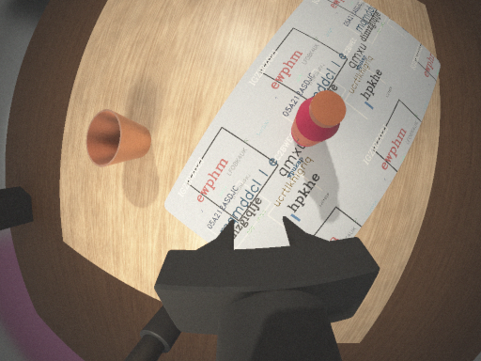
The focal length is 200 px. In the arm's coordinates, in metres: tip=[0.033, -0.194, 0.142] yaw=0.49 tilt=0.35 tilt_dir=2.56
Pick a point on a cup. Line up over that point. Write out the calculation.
Cup: pixel (109, 137)
Where the gripper would land: (268, 191)
Gap right in the image ≈ -0.262 m
Gap up in the image ≈ 0.104 m
Image right, in the arm's axes = (cos(yaw), sin(yaw)) = (cos(0.49), sin(0.49)) = (0.882, 0.471)
Image up, in the arm's axes = (-sin(yaw), cos(yaw)) = (-0.471, 0.882)
Move = gap right * image right + gap up * image up = -0.262 * (0.882, 0.471) + 0.104 * (-0.471, 0.882) = (-0.280, -0.032) m
New position = tip + move = (0.033, -0.194) + (-0.280, -0.032) = (-0.247, -0.226) m
Length of the move = sqrt((-0.280)^2 + (-0.032)^2) = 0.282 m
Lined up already (within 0.02 m)? 0.282 >= 0.02, so no
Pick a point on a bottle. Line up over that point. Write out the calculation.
Bottle: pixel (322, 115)
Where the gripper would land: (268, 191)
Gap right in the image ≈ 0.054 m
Gap up in the image ≈ 0.081 m
Image right, in the arm's axes = (cos(yaw), sin(yaw)) = (cos(0.49), sin(0.49)) = (0.882, 0.471)
Image up, in the arm's axes = (-sin(yaw), cos(yaw)) = (-0.471, 0.882)
Move = gap right * image right + gap up * image up = 0.054 * (0.882, 0.471) + 0.081 * (-0.471, 0.882) = (0.009, 0.097) m
New position = tip + move = (0.033, -0.194) + (0.009, 0.097) = (0.042, -0.097) m
Length of the move = sqrt(0.009^2 + 0.097^2) = 0.097 m
Lined up already (within 0.02 m)? 0.097 >= 0.02, so no
